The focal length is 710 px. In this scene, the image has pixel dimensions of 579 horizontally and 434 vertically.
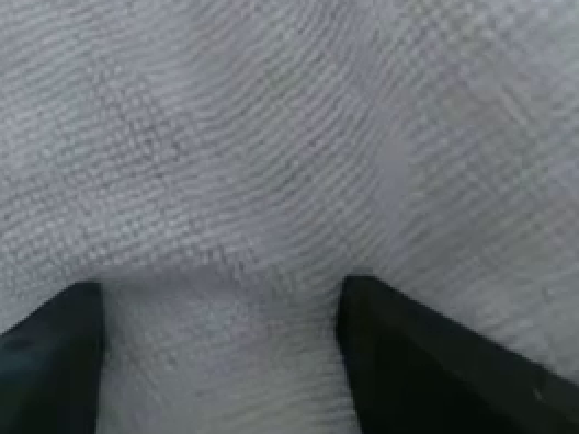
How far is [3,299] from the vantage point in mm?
109

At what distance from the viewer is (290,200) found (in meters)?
0.110

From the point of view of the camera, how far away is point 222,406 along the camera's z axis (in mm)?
109

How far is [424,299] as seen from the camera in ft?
0.350

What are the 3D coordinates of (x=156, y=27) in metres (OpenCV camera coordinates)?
(-0.022, -0.031, 0.114)

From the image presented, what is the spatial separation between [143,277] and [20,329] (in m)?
0.030

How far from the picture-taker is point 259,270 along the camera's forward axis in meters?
0.111

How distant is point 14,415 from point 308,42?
7.0cm

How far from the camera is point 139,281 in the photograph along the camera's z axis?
11.0 centimetres

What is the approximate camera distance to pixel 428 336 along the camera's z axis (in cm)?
9.0

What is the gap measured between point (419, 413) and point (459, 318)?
0.81 inches

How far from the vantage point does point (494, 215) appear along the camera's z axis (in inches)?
3.97

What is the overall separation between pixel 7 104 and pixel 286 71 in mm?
46

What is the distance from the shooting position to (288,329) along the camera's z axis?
11.2 cm

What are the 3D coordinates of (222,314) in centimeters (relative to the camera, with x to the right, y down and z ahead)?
(-1.1, 1.5, 11.1)

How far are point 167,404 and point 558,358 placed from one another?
0.179ft

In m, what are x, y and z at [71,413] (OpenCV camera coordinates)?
(-0.025, 0.023, 0.079)
